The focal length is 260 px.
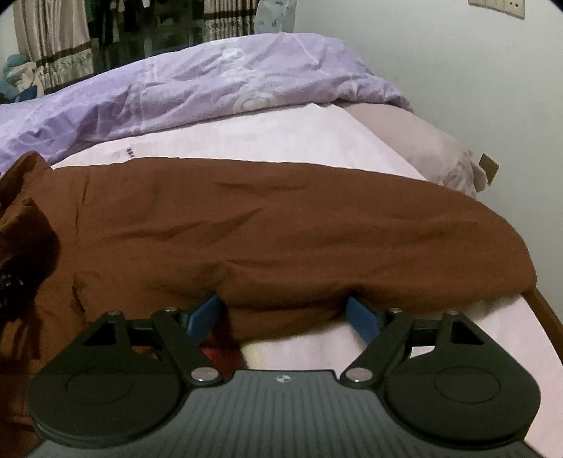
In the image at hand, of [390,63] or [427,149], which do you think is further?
[390,63]

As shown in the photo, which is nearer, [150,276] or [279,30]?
[150,276]

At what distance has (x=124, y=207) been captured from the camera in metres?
0.20

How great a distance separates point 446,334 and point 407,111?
1.764 feet

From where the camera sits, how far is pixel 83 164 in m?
0.31

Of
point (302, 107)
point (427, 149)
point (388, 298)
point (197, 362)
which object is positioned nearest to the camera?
point (197, 362)

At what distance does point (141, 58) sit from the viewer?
2476 mm

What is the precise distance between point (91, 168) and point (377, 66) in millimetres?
1381

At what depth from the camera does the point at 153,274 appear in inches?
5.55

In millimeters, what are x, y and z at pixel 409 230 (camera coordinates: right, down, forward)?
(98, -3, 186)

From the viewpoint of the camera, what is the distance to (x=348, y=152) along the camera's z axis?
30.8cm

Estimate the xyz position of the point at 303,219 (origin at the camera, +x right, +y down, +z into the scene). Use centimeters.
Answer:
(1.5, -1.1, 18.5)

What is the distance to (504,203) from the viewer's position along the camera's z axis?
70.2 centimetres

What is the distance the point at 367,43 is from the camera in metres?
1.10

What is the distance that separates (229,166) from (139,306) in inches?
6.40

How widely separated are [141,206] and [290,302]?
6.05 inches

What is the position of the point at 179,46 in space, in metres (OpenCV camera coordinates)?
(-1.325, -2.442, 2.584)

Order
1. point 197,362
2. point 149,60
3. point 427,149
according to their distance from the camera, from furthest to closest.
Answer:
point 149,60 > point 427,149 > point 197,362

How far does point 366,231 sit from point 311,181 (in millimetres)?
72

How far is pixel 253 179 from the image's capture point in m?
0.23

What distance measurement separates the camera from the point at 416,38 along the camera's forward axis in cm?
80.5

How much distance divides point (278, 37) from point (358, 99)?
341 mm

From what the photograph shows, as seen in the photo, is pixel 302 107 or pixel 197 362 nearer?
pixel 197 362
